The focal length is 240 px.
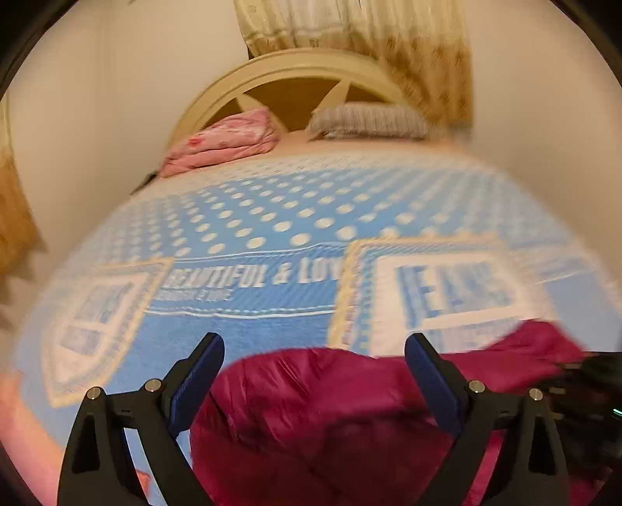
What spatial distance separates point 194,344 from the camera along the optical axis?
0.249m

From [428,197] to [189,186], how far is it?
0.759 metres

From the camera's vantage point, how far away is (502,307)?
237 mm

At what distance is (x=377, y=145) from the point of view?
2.908 feet

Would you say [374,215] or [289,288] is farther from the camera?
[374,215]

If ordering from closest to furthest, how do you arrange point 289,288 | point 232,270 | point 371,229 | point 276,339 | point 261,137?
point 276,339
point 289,288
point 232,270
point 371,229
point 261,137

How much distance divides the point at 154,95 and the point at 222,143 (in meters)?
0.960

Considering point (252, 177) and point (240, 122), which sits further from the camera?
point (240, 122)

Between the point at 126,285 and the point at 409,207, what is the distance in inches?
22.78

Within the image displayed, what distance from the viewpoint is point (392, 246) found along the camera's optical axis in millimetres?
355

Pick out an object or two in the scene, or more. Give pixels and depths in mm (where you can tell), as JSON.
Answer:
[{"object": "jacket", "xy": [311, 420]}, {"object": "bedspread", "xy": [271, 217], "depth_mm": 462}]

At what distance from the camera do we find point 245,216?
0.481 m

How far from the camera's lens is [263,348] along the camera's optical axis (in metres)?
0.241

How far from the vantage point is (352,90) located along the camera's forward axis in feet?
3.519

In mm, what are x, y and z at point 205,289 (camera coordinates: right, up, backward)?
(-154, -32, -321)

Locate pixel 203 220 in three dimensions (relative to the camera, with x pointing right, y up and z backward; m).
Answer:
(-0.250, 0.107, -0.501)

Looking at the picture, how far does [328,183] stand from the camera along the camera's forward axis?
57.3 cm

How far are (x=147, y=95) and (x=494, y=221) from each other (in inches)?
79.55
